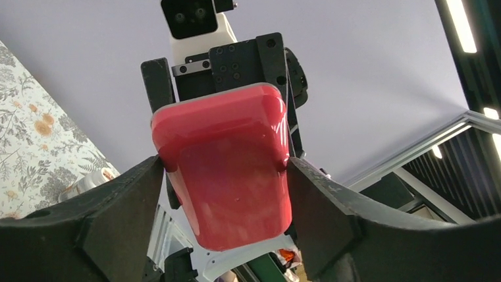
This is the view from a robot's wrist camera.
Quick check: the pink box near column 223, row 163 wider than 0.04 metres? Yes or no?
yes
